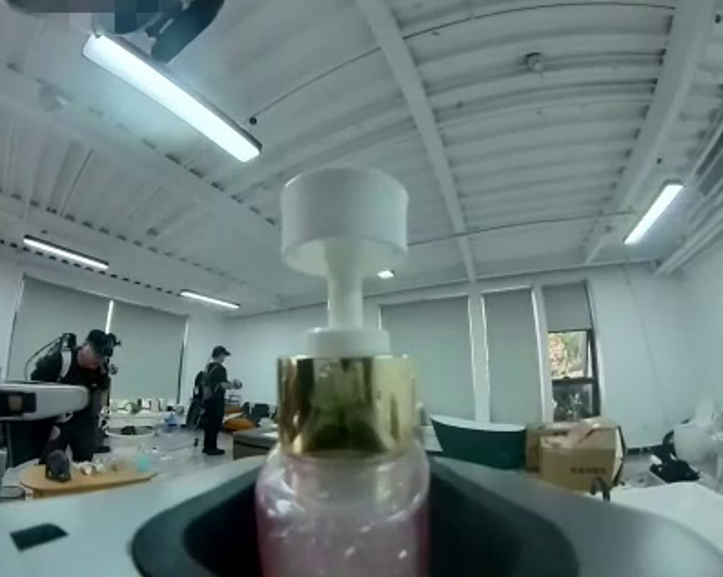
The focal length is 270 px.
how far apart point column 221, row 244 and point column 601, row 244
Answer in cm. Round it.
roughly 475 centimetres

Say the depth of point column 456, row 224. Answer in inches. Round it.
Looks like 107 inches.

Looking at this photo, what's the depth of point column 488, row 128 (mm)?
Maybe 1802 millimetres.

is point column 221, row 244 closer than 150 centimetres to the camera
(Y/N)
N

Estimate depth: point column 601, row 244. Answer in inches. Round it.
109 inches or so.

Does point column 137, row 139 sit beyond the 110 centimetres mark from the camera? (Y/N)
Y

